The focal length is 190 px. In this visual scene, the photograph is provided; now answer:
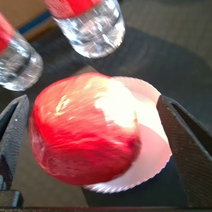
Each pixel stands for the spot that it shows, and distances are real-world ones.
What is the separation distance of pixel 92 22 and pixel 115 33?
35mm

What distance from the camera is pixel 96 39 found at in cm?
21.7

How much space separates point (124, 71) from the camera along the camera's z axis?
8.62 inches

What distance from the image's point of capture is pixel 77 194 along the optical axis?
0.585 feet

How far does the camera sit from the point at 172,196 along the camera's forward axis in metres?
0.16

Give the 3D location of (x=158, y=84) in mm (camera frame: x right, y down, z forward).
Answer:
(51, -22, 201)

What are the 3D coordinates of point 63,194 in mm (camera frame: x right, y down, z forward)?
(-42, 87, 180)

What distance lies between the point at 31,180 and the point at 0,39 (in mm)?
162

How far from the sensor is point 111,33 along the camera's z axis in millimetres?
220

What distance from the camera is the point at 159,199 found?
0.529 ft

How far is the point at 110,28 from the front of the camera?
0.709 ft

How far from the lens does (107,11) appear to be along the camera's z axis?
0.659 ft

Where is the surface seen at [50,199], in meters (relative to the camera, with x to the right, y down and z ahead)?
(-0.056, 0.094, 0.181)

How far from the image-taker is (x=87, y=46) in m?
0.23
